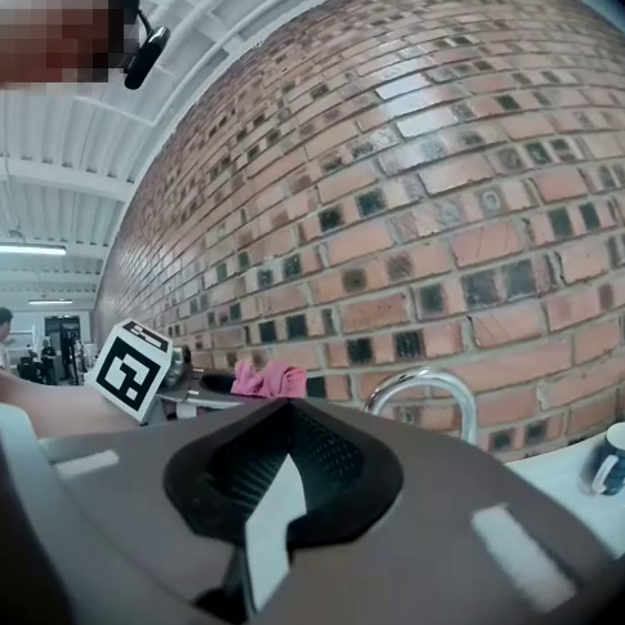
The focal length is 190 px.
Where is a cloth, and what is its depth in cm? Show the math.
Position in the image: (268, 379)
Endpoints: (236, 379), (306, 379)
Apparent size = 306 - 236 = 70 px
True size: about 8.0 cm
Depth = focal length * true size / apparent size = 190 * 8.0 / 70 = 21.7 cm
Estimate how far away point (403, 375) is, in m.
0.20
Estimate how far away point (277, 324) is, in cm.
41.0
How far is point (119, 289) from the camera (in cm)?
149.4
